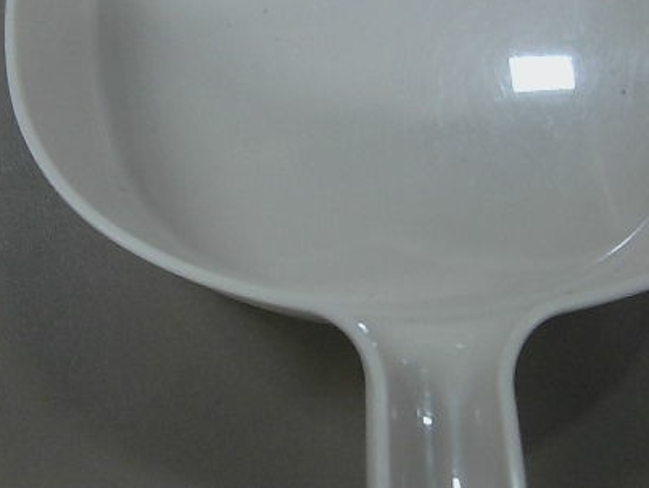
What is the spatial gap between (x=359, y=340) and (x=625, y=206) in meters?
0.107

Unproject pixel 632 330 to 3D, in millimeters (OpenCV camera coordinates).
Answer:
(91, 26, 219)

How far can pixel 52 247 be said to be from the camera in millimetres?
229

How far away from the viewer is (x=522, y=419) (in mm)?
213

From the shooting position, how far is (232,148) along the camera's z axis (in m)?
0.235

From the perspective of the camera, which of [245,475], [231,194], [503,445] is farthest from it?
[231,194]

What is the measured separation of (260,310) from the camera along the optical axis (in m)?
0.223

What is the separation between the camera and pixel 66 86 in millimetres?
228

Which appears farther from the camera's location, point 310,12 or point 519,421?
point 310,12

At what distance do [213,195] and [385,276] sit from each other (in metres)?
0.058

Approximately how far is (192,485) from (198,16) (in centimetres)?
14.7

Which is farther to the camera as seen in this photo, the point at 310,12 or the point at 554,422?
the point at 310,12

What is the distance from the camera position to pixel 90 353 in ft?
0.721

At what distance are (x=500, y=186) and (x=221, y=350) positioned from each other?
9.8 centimetres

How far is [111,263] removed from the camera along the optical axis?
0.227 meters

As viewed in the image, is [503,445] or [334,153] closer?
[503,445]

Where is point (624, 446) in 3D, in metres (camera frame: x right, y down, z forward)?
(0.085, 0.058, 0.211)

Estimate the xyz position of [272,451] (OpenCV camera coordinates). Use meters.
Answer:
(-0.014, 0.059, 0.212)

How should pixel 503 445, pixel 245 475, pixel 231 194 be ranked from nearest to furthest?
pixel 503 445 → pixel 245 475 → pixel 231 194

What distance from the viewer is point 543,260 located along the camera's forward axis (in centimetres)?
22.3

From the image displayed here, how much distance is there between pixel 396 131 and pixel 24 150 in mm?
117

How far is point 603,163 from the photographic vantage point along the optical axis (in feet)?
0.762

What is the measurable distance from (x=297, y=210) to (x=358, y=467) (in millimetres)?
78
